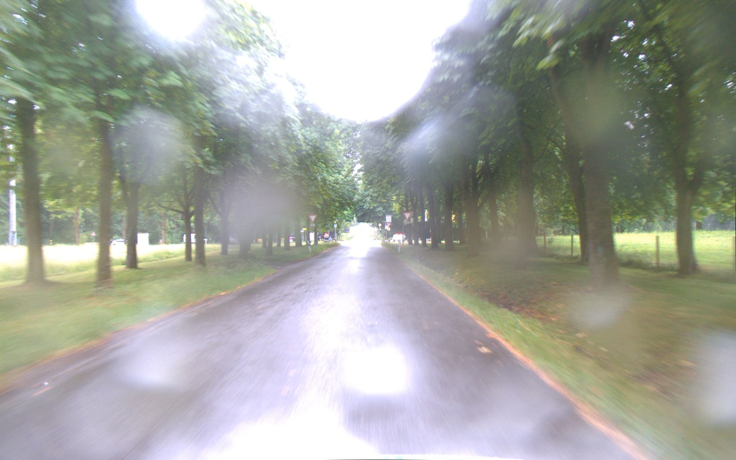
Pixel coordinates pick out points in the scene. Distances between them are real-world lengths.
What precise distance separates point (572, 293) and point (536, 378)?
32.6 feet

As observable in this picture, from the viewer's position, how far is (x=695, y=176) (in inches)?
816

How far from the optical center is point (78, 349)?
8.58 metres

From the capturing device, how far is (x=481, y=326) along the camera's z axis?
33.3 feet

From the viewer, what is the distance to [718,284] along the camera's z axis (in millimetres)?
17749

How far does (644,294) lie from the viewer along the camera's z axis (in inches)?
570

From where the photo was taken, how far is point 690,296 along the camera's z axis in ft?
46.1

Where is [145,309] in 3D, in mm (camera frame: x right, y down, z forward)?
(-4378, 1510, 11842)

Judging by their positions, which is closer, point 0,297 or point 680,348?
point 680,348

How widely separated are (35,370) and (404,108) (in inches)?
511

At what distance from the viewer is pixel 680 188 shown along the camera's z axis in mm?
20854

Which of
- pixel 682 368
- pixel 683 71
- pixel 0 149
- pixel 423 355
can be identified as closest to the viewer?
pixel 423 355

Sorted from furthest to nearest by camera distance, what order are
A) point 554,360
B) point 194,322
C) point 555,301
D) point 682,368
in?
point 555,301, point 194,322, point 682,368, point 554,360

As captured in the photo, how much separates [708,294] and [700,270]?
6970mm

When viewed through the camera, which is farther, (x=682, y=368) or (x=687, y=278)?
(x=687, y=278)

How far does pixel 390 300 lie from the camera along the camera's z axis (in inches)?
540

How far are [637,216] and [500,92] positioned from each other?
1567 centimetres

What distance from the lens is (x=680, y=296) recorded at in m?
14.1

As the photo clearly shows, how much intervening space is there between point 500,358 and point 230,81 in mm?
14318

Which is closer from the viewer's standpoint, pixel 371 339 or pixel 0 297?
pixel 371 339

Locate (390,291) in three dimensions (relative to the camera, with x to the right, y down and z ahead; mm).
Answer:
(414, 1557, 15393)

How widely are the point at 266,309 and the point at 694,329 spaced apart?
7.65 m

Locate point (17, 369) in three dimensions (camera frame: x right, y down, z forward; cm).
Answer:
(-419, 160, 726)
